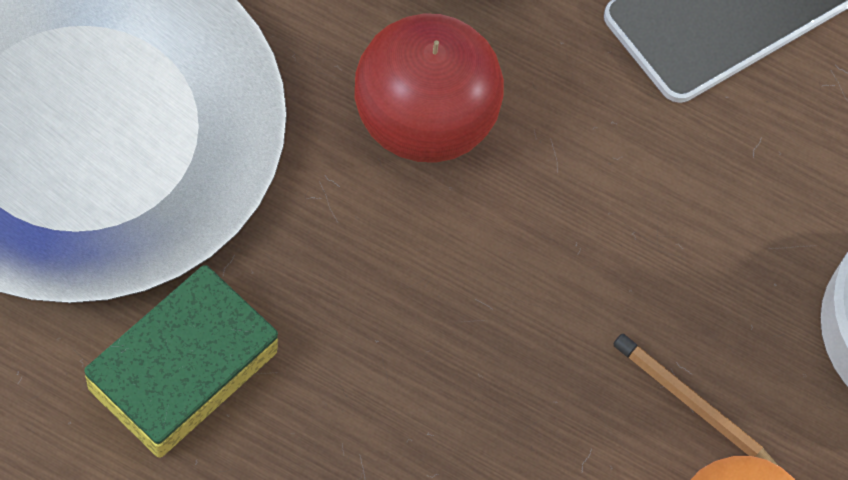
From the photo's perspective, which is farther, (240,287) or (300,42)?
(300,42)

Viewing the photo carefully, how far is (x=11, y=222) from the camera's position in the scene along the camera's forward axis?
3.451 ft

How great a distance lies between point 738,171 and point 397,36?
217 millimetres

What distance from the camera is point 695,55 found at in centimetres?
113.1

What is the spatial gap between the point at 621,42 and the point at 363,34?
0.500 ft

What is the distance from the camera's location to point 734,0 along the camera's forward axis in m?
1.151

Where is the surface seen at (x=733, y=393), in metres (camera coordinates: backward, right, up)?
(-1.049, 0.168, -0.083)

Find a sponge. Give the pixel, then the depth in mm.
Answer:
(181, 360), 1002 mm

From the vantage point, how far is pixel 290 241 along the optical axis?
1067mm

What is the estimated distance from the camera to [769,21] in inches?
45.12

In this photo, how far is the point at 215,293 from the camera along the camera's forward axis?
102.0 centimetres

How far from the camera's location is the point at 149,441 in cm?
99.2

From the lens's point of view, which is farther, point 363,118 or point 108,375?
point 363,118

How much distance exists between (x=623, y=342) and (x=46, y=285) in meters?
0.311

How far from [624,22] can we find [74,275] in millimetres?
355

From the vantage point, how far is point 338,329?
1046 mm

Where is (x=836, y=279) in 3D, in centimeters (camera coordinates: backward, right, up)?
(-104.9, 22.4, -2.1)

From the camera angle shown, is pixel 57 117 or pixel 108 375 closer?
pixel 108 375
